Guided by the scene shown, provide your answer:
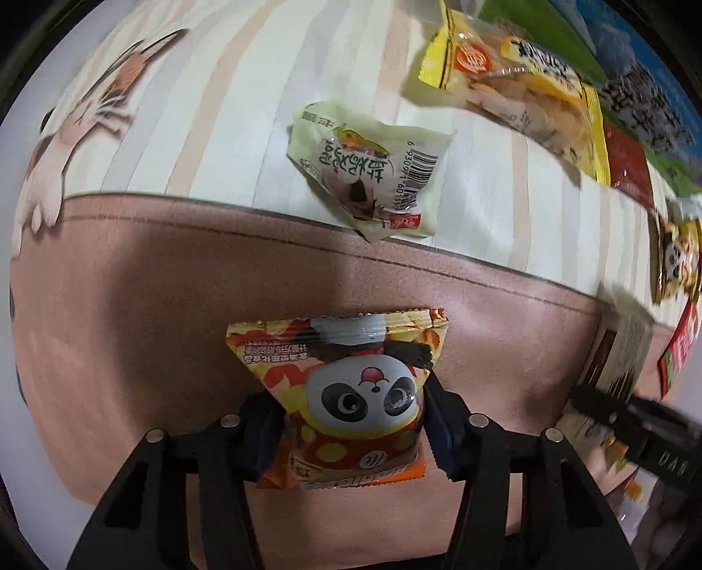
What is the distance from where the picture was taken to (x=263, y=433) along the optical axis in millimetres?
74

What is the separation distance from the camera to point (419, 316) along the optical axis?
3.98 inches

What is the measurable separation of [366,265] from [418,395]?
53 millimetres

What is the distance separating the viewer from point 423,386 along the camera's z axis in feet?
0.301

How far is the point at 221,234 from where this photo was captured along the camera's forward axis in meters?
0.098

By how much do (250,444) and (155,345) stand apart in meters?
0.071

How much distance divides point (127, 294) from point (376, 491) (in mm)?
166

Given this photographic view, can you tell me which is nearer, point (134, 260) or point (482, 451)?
point (482, 451)

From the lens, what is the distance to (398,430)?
0.084 meters

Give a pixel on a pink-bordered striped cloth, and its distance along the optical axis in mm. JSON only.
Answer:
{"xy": [176, 279], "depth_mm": 97}

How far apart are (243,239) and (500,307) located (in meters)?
0.118

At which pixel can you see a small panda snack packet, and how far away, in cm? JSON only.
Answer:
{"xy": [346, 394], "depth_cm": 8.4}

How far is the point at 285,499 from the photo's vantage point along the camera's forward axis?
118 millimetres

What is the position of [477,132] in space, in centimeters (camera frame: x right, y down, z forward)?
(6.0, -8.0, 10.4)

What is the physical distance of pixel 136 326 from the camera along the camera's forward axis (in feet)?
0.316

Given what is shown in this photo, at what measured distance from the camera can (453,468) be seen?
2.47 inches

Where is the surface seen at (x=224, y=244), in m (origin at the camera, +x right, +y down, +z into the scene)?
(-0.052, -0.021, 0.099)

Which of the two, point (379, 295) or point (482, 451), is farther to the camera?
point (379, 295)
